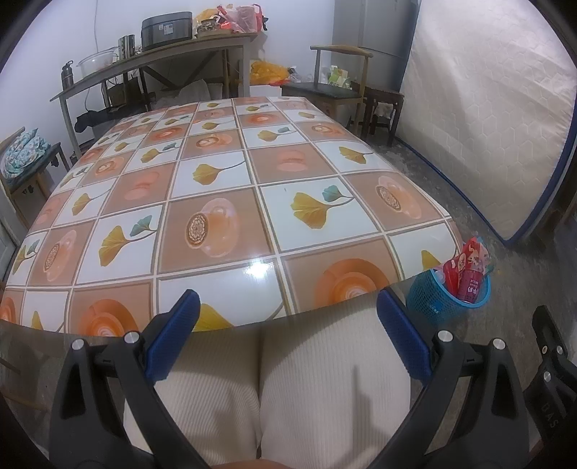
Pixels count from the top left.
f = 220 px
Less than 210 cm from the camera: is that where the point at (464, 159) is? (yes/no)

Yes.

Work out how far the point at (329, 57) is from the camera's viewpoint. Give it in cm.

179.3 cm.

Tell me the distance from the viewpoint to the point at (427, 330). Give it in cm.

6.8 cm.

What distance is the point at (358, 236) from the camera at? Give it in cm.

18.9 cm.

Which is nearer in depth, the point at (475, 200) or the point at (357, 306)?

The point at (357, 306).

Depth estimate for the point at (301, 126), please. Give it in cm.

37.1 cm.

